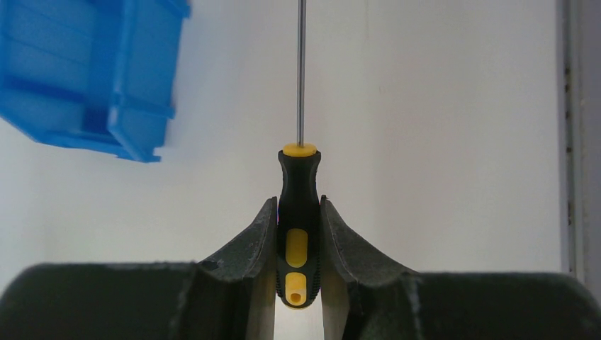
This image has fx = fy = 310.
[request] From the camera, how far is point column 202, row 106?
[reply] 0.409 metres
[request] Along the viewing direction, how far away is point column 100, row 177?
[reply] 0.432 metres
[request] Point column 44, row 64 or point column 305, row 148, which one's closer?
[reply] point column 305, row 148
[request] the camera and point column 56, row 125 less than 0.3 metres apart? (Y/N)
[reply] N
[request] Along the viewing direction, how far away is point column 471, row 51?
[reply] 0.370 metres
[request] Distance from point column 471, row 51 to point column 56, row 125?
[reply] 0.532 metres
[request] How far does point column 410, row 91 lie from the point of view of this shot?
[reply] 0.380 metres
